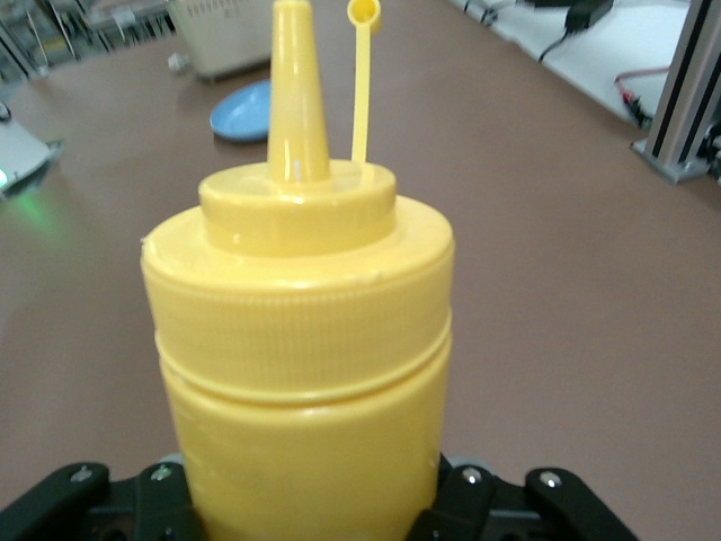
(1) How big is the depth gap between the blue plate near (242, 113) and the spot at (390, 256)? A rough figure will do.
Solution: 751 mm.
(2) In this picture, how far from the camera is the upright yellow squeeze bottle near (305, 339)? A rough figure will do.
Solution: 65 mm.
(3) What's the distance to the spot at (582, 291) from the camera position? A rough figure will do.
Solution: 417 mm.
